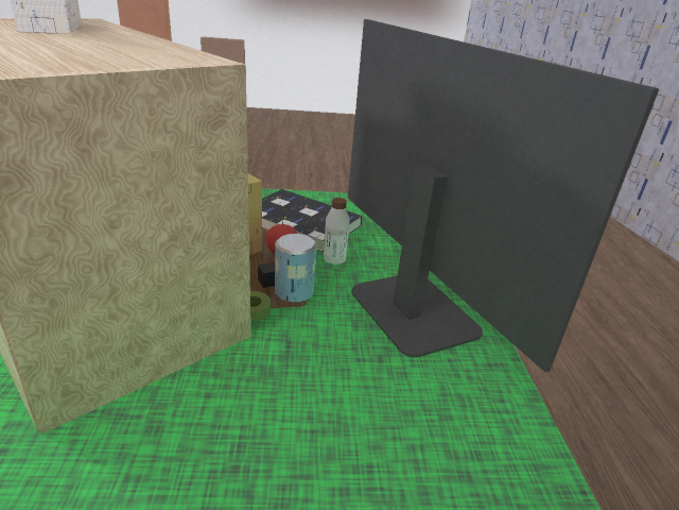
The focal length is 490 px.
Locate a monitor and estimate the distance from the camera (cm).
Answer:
[485, 185], 68.6 cm

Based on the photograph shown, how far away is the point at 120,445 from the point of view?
2.043ft

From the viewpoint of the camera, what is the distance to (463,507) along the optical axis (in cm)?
58.5

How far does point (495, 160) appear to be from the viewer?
25.99 inches

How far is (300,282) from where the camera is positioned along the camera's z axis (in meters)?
0.887

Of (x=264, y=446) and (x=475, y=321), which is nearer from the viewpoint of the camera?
(x=264, y=446)

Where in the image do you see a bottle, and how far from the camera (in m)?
(336,233), 1.010 m

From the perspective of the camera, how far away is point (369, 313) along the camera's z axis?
35.21 inches

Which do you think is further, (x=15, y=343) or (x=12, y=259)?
(x=15, y=343)

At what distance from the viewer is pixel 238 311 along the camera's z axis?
779 millimetres

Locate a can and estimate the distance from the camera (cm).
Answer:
[295, 267], 86.9 cm

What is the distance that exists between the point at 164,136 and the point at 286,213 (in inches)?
24.10

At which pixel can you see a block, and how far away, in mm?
(266, 274), 934 mm

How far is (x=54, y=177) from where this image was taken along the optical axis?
51.3 centimetres

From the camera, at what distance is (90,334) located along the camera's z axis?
617 millimetres

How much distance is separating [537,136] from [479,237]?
0.570 ft

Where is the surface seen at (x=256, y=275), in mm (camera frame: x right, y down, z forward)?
(-167, 41, 981)

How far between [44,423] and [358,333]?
475mm

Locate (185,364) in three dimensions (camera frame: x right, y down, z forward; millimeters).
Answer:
(-236, 168, 749)

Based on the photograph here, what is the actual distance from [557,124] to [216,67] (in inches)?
15.90

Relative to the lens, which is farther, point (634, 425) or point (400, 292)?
point (634, 425)
